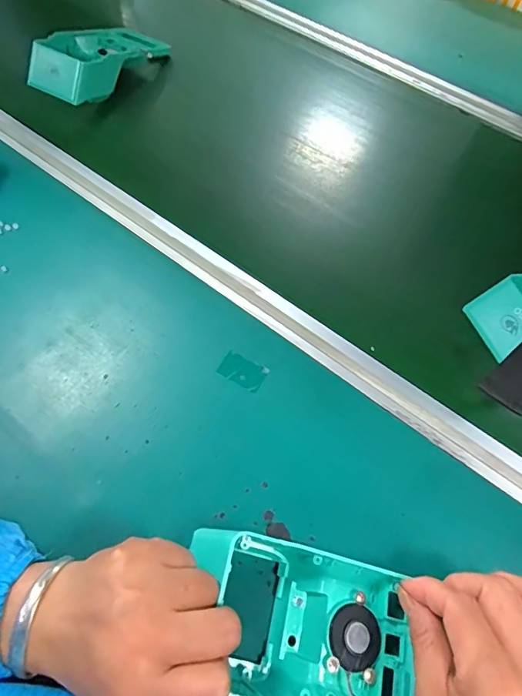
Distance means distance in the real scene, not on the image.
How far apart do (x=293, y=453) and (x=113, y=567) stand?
0.16 meters

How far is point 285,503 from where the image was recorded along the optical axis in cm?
32.6

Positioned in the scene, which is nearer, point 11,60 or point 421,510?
point 421,510

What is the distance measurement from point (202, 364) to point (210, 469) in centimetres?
8.9

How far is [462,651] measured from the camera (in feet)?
0.73

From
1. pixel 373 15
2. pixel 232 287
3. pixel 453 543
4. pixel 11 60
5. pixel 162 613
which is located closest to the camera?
pixel 162 613

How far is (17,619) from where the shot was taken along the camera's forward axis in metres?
0.24

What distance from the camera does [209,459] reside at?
0.34 meters

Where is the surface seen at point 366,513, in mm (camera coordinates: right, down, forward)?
(78, 123, 329)

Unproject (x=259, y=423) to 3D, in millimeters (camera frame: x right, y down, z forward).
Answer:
(-1, 60, 354)

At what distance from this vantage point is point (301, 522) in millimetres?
322

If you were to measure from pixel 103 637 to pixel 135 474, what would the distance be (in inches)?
5.07

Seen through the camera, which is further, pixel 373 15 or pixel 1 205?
pixel 373 15

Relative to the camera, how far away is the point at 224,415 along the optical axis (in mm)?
357

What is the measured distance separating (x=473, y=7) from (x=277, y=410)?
882 mm

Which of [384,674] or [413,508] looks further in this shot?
[413,508]

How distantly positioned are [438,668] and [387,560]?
78 mm

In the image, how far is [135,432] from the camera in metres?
0.35

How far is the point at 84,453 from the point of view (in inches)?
13.29

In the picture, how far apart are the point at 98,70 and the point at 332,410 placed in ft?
1.61

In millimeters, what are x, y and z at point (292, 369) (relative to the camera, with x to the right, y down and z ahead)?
(27, 18, 377)

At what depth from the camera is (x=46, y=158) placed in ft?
1.64

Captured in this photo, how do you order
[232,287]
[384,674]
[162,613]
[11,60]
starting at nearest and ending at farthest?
[162,613], [384,674], [232,287], [11,60]
